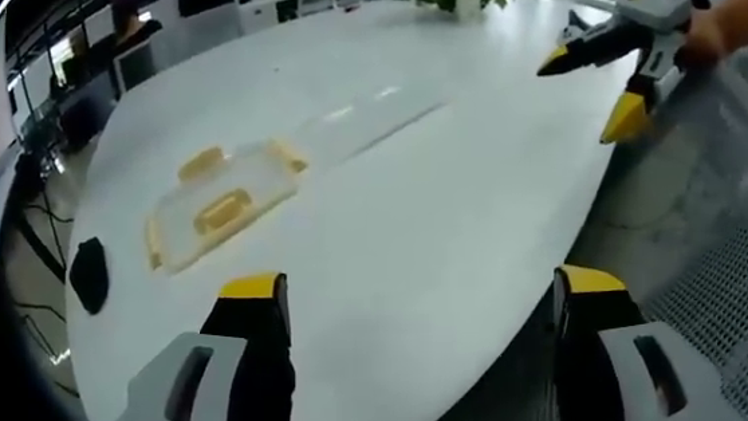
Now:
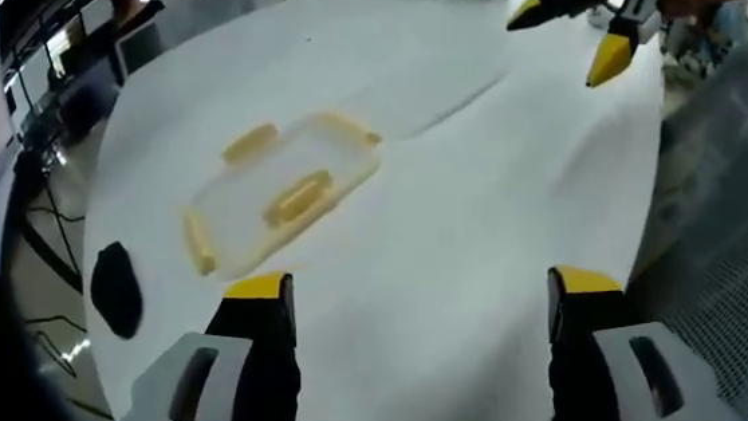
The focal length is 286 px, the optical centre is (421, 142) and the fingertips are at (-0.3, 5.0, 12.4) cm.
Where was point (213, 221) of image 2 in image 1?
[165, 226]
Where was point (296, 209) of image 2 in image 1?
[221, 220]
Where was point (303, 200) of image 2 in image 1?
[225, 213]
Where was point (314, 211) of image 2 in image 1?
[237, 222]
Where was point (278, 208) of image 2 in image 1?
[203, 218]
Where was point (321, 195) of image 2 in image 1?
[240, 210]
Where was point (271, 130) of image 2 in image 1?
[218, 153]
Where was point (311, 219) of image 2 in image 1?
[236, 229]
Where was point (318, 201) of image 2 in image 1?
[240, 215]
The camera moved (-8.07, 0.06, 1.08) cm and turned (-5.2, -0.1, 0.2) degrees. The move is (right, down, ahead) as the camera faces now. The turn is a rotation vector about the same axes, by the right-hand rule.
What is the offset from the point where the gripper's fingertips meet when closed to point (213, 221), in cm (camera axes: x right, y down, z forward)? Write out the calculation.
Same point in image 1: (165, 226)
Lens distortion: too large to triangulate
Depth ≈ 19.5 cm
Right of the camera ≈ -18.5 cm
Down from the camera ≈ 7.0 cm
Offset = (right, down, depth) − fingertips = (-18.5, 7.0, 19.5) − (-0.3, 5.0, 12.4) = (-18.2, 2.0, 7.1) cm
Would the fingertips close on that exact spot? no
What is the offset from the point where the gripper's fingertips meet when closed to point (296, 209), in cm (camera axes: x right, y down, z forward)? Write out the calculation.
Same point in image 1: (221, 220)
Lens distortion: too large to triangulate
Depth ≈ 18.6 cm
Right of the camera ≈ -8.9 cm
Down from the camera ≈ 4.8 cm
Offset = (right, down, depth) − fingertips = (-8.9, 4.8, 18.6) − (-0.3, 5.0, 12.4) = (-8.6, -0.2, 6.2) cm
Would the fingertips close on that exact spot? no
